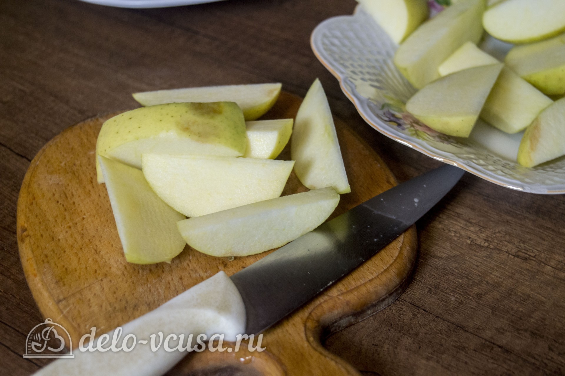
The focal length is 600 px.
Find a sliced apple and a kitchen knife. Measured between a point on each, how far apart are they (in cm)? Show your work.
Sliced apple: pixel (259, 223), depth ≈ 26.9 cm
Kitchen knife: pixel (336, 248), depth ≈ 27.8 cm
Offset in the image plane ≈ 3.7 cm
Depth offset = 27.8 - 26.9 = 0.9 cm
Straight-line distance = √(offset in the image plane² + depth offset²) = √(3.7² + 0.9²) = 3.8 cm
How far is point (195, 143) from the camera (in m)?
0.280
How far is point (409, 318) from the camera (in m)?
0.276
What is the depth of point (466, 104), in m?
0.312
